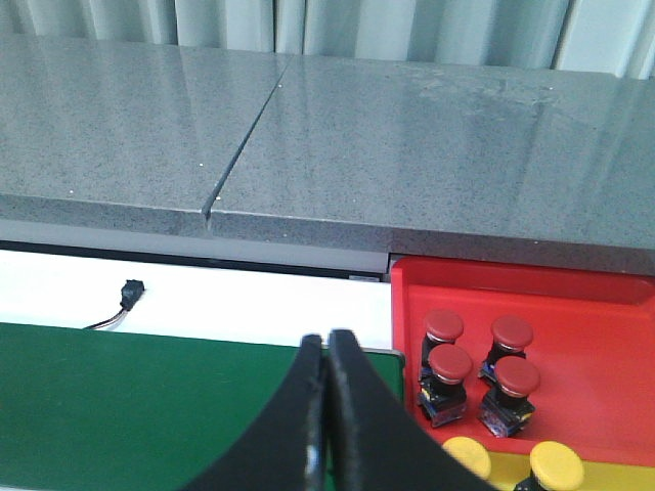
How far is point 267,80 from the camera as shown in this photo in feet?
3.111

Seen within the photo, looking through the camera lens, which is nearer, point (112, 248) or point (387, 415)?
point (387, 415)

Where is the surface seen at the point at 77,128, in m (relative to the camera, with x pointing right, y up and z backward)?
(-0.369, 0.158, -0.760)

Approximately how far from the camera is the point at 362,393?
0.085 meters

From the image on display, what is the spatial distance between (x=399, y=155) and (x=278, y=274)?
244 millimetres

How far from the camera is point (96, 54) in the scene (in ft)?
3.405

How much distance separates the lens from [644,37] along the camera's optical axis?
99.5cm

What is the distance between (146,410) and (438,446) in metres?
0.392

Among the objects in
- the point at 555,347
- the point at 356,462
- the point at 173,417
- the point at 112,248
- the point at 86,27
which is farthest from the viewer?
the point at 86,27

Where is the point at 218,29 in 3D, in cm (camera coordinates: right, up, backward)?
(-23.1, 44.7, -110.9)

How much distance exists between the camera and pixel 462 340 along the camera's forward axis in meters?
0.562

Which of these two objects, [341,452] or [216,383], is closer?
[341,452]

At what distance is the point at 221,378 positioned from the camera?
0.435 m

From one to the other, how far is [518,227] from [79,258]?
0.553 meters

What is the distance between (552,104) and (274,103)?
48.5 cm

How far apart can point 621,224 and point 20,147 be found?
78.2 cm

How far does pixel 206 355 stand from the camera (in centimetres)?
45.4

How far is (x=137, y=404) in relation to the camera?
413mm

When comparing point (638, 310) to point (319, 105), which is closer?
point (638, 310)

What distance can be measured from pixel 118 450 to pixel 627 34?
1.124 m

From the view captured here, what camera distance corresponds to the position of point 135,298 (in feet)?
1.978

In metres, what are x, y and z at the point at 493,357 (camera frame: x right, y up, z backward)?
(0.165, -0.120, -0.492)

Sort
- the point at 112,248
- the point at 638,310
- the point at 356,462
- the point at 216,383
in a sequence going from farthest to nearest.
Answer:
the point at 112,248
the point at 638,310
the point at 216,383
the point at 356,462
